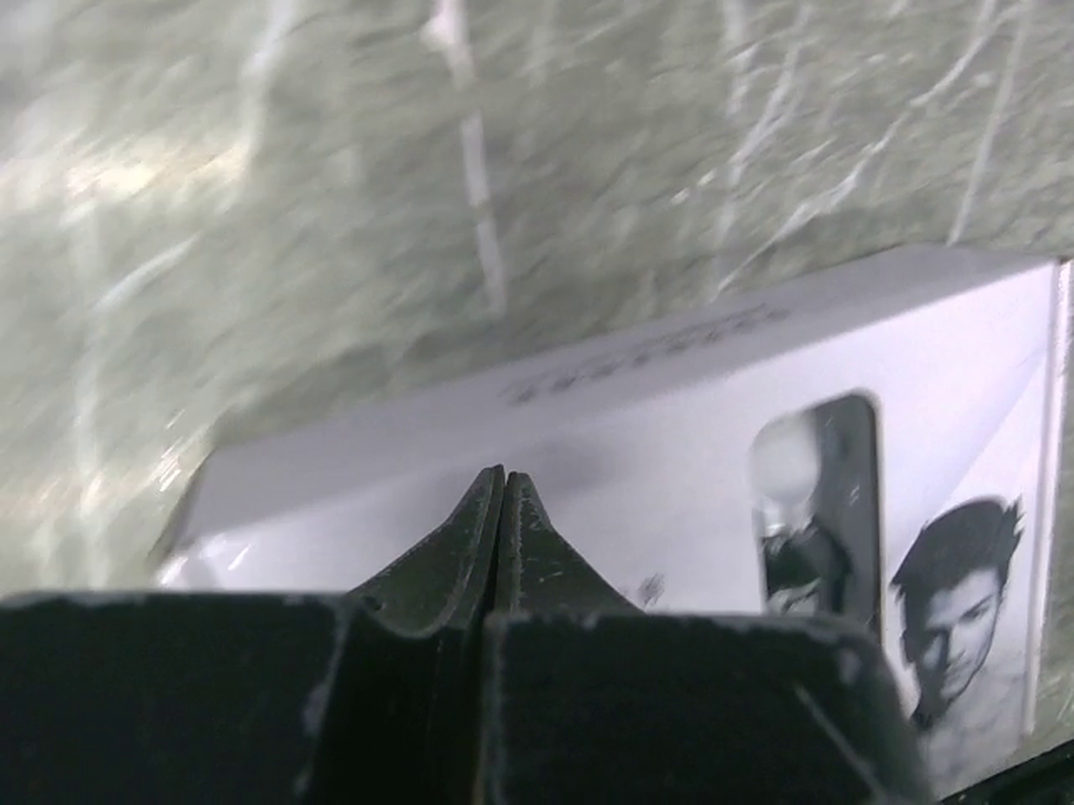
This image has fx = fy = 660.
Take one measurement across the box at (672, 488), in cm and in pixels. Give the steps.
Physical span ≈ 27.8 cm
Edge pixels: (260, 441), (1050, 532)
Span in pixels = √((1050 − 260)² + (532 − 441)²) = 795 px
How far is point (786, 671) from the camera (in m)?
0.032
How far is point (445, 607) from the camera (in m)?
0.074
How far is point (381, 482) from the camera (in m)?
0.157
